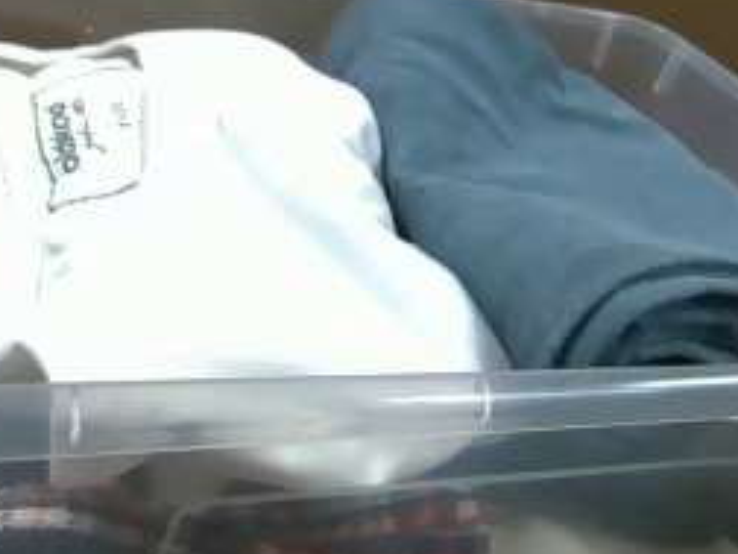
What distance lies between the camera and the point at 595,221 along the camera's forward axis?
28.5cm

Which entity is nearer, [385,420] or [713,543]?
[385,420]

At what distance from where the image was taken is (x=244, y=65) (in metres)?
0.304

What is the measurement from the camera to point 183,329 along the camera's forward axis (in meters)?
0.219

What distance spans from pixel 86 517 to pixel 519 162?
21.4cm

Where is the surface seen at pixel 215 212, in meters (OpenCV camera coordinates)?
(-0.040, -0.017, 0.250)

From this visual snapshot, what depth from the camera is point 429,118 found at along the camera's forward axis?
323 mm

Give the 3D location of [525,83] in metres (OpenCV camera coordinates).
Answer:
(0.064, -0.079, 0.382)

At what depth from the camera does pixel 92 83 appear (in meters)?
0.280

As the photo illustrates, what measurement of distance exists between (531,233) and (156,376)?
117mm

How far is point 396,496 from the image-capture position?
216 mm

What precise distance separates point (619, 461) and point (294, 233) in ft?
0.328

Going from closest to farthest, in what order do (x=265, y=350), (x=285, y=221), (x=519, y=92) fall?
(x=265, y=350)
(x=285, y=221)
(x=519, y=92)

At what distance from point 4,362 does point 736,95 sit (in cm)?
34.8

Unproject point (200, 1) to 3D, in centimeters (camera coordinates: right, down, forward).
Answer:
(-7.1, -11.6, 39.2)

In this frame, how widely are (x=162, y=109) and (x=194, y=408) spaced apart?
0.412ft

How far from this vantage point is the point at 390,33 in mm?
349

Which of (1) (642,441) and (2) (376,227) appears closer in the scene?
(1) (642,441)

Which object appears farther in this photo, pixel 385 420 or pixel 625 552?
pixel 625 552

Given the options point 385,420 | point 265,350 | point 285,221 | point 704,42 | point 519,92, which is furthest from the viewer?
point 704,42

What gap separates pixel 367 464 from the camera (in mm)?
202

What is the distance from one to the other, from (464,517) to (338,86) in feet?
0.519

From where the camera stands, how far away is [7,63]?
0.325 m
